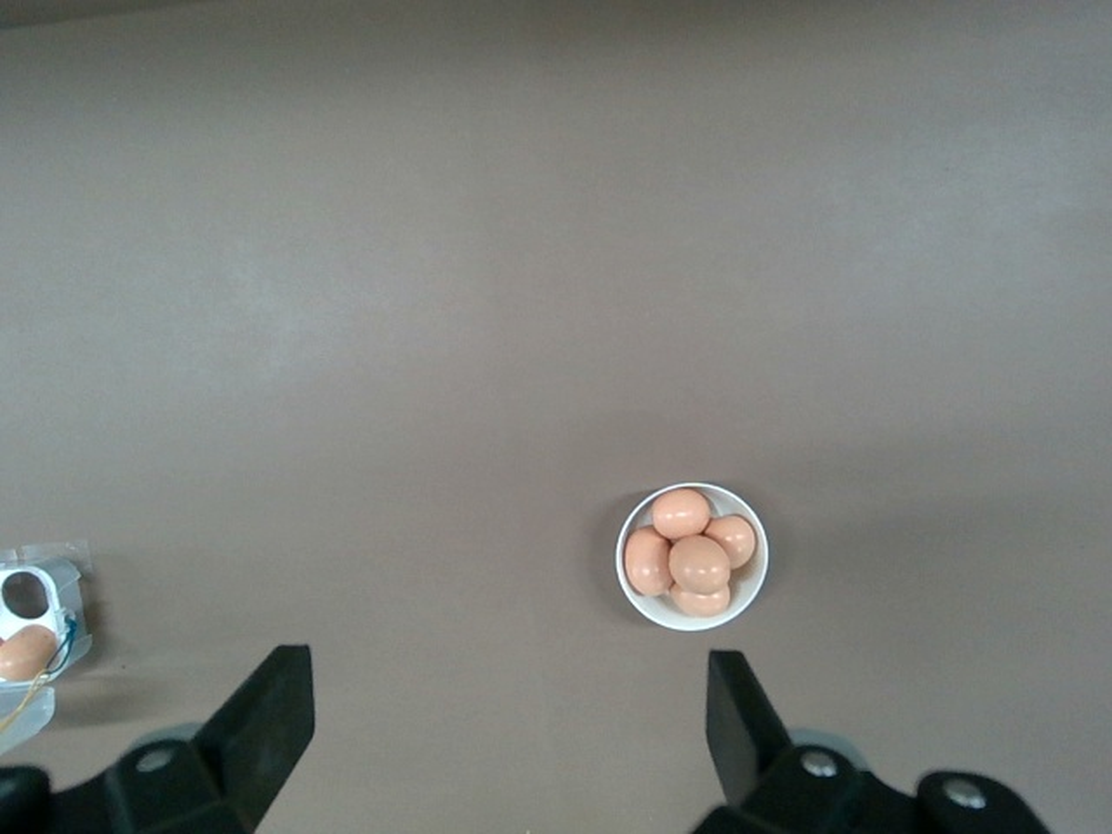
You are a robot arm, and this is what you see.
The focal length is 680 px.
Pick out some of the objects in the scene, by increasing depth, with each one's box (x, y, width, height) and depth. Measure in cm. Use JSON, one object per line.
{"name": "brown egg", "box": [669, 535, 61, 59], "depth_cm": 49.6}
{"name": "brown egg", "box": [671, 584, 59, 33], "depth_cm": 51.7}
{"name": "brown egg", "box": [652, 488, 59, 52], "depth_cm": 51.8}
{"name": "brown egg", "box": [705, 514, 51, 56], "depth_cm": 52.4}
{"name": "brown egg", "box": [624, 526, 48, 70], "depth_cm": 52.5}
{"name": "white egg carton", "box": [0, 542, 92, 150], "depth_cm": 55.1}

